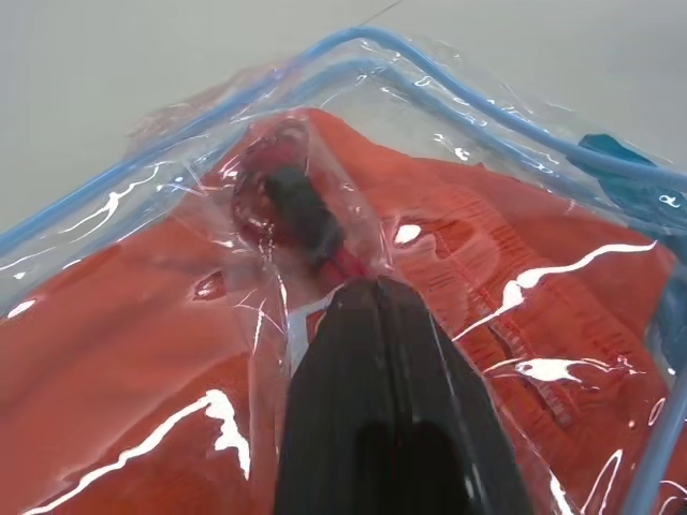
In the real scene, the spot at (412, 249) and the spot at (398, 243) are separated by 0.4 cm, point to point.
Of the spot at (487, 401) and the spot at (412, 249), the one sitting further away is the spot at (412, 249).
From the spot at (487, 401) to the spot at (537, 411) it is 3.4 cm.
